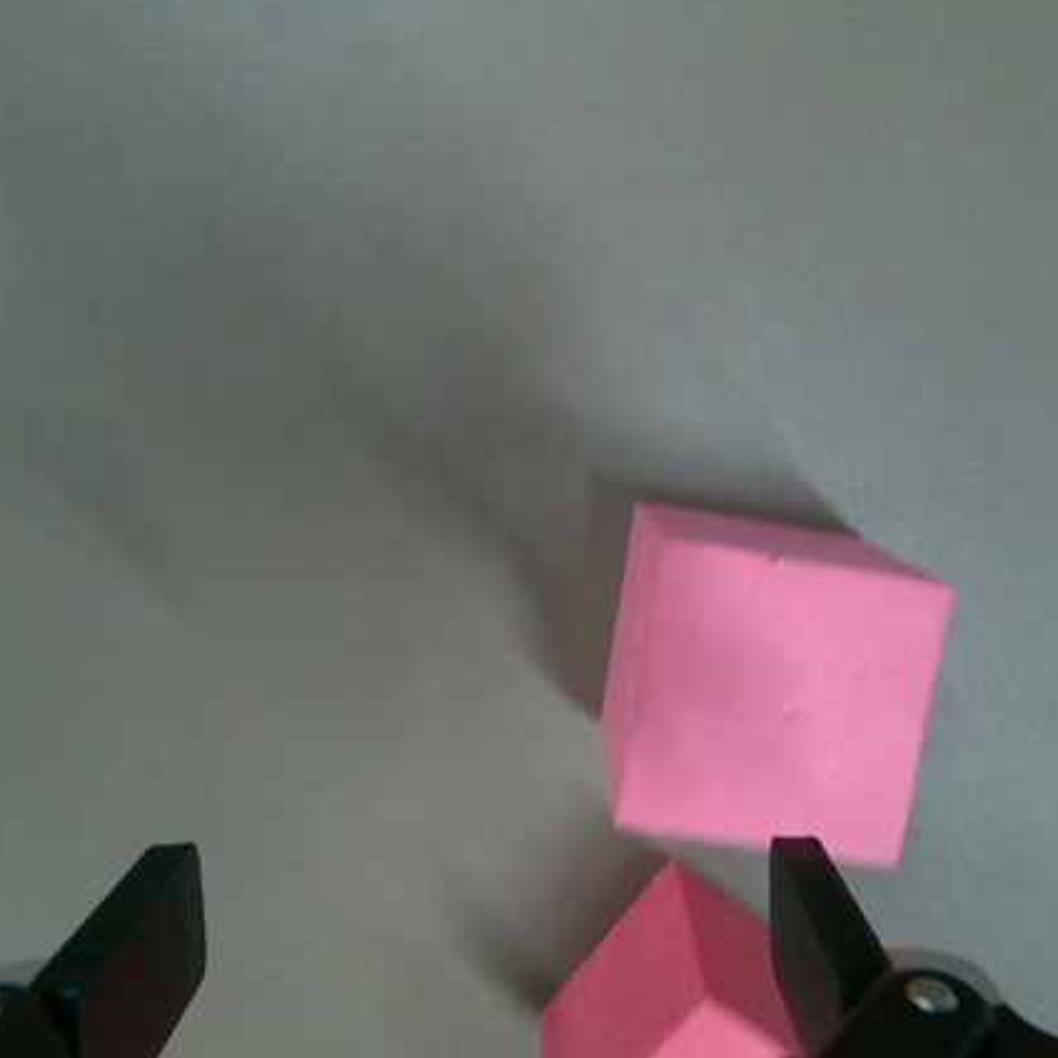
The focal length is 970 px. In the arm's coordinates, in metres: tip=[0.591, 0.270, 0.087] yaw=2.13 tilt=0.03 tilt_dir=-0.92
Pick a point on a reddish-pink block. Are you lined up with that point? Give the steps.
Reddish-pink block: pixel (779, 650)
Spot straight below the gripper: (516, 696)
Gap right in the picture ≈ 0.055 m
Gap up in the picture ≈ 0.028 m
Picture right, in the arm's axes = (cos(yaw), sin(yaw)) = (cos(2.13), sin(2.13)) = (-0.531, 0.848)
Picture up, in the arm's axes = (-sin(yaw), cos(yaw)) = (-0.848, -0.531)
Move = gap right × picture right + gap up × picture up = 0.055 × (-0.531, 0.848) + 0.028 × (-0.848, -0.531) = (-0.053, 0.032) m
Goal = tip + move = (0.591, 0.270) + (-0.053, 0.032) = (0.538, 0.302) m
Length of the move = √((-0.053)² + 0.032²) = 0.062 m
Lined up (within 0.02 m)? 0.062 ≥ 0.02, so no
